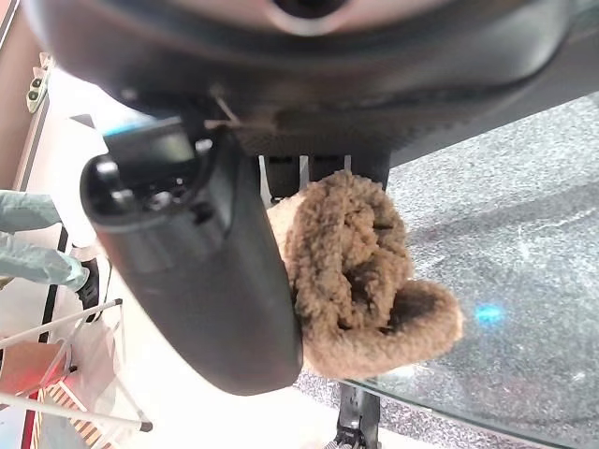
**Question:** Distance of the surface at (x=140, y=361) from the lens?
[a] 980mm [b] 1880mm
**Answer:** a

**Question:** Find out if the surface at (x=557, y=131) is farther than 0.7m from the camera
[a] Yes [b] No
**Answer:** b

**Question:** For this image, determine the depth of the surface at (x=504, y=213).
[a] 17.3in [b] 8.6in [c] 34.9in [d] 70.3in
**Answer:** a

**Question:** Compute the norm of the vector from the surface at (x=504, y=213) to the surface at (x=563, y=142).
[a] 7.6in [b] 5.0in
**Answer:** b

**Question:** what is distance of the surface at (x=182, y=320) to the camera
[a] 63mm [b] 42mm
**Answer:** a

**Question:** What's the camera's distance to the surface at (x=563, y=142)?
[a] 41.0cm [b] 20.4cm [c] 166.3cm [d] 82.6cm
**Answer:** a

